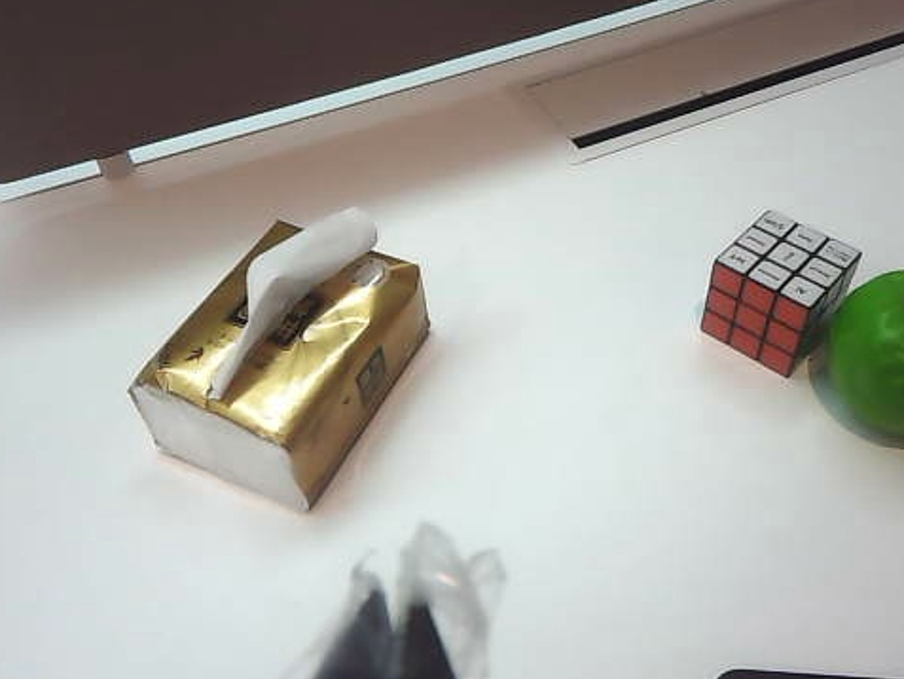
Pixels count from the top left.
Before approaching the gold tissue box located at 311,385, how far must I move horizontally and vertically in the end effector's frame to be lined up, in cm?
left by 7.5cm, down by 16.9cm
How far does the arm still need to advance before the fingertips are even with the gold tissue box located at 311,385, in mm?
approx. 281mm
